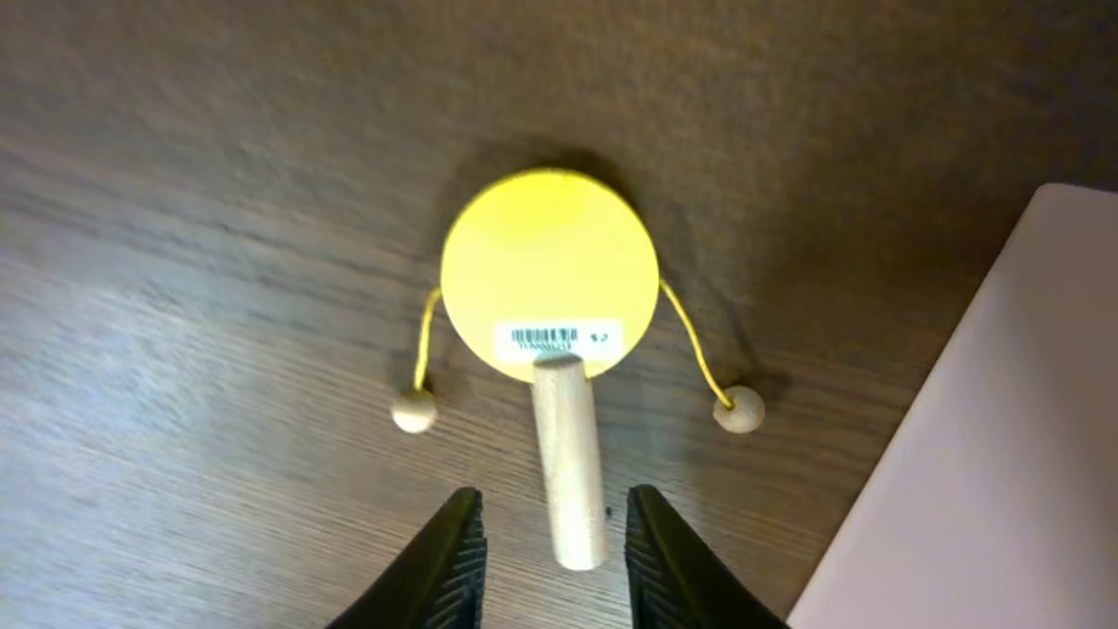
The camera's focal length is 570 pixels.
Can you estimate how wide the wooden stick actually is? about 1.4 centimetres
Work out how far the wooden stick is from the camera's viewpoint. about 14.1 centimetres
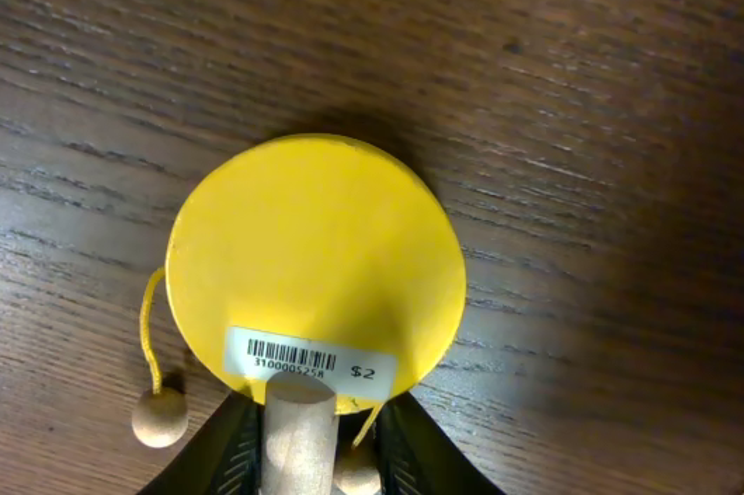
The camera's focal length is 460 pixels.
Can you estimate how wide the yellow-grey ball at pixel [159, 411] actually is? about 1.1 centimetres
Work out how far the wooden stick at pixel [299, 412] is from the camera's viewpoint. about 7.6 centimetres
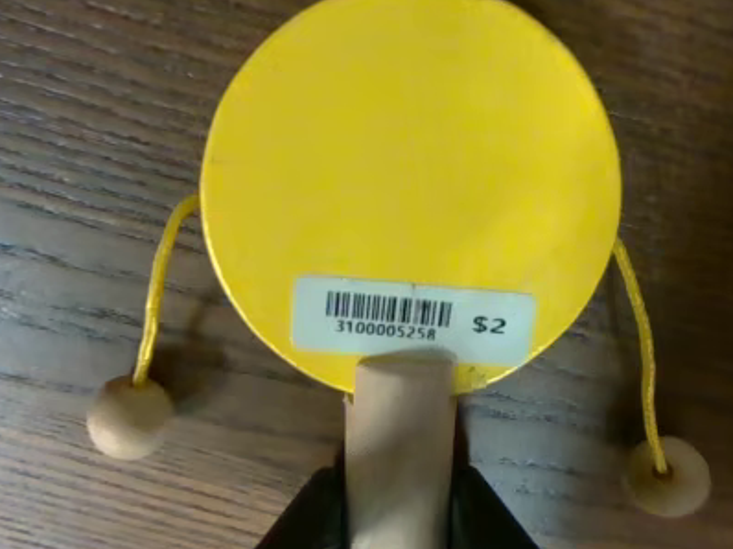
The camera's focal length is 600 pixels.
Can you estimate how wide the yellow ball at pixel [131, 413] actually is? about 1.1 centimetres
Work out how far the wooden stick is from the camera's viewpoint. about 7.6 centimetres
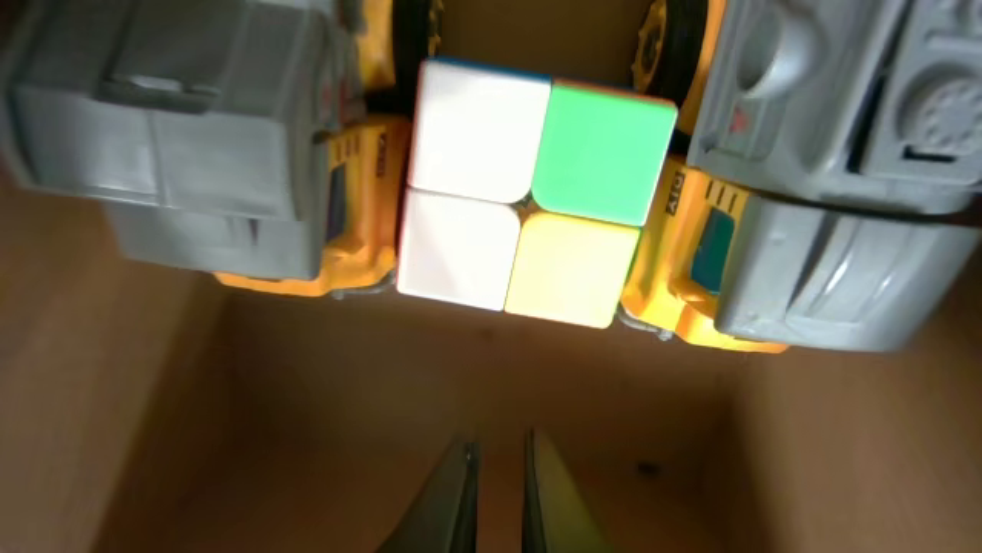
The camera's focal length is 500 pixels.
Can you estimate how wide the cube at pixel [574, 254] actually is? about 2.4 centimetres
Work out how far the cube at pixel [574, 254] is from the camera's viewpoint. about 10.8 centimetres
